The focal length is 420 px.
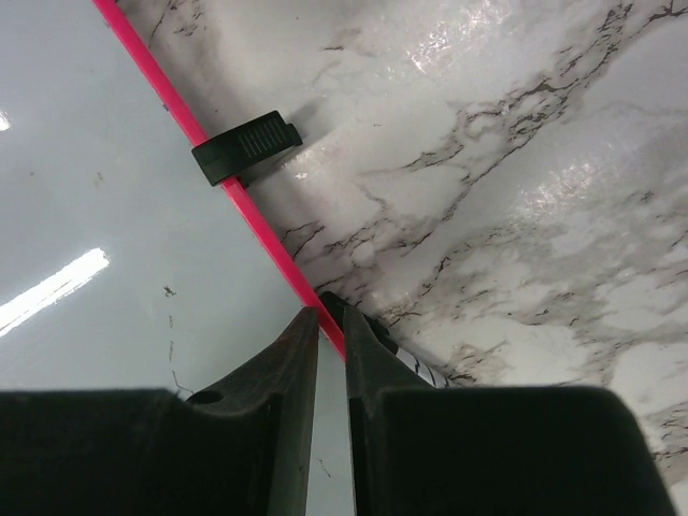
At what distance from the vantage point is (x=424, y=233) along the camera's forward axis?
163 millimetres

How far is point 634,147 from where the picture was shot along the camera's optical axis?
140mm

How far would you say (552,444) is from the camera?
34 mm

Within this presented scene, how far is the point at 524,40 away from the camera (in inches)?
5.35

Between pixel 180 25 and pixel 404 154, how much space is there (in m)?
0.096

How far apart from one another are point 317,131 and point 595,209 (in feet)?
0.341

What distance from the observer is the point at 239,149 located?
134mm

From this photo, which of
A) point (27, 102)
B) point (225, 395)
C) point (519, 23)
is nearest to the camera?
point (225, 395)

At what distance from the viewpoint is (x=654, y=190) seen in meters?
0.143

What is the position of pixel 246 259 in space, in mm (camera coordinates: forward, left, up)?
(173, 41, 0)

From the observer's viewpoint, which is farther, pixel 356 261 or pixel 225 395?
pixel 356 261

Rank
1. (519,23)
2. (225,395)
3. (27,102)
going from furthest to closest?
(27,102) → (519,23) → (225,395)

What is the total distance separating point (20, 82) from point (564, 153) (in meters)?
0.202

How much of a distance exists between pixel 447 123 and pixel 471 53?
23 mm

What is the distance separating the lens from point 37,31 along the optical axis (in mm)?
157

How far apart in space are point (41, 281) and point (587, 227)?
0.712ft

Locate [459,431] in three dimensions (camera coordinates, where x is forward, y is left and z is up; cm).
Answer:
(3.4, -0.9, -1.4)

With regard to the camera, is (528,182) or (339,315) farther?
(339,315)

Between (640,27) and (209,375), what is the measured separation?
7.89 inches

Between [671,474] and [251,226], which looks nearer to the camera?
[251,226]

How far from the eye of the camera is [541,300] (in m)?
0.163

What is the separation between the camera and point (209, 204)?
0.167 meters

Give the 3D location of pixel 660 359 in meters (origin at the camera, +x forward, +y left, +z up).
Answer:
(0.162, -0.122, -0.039)
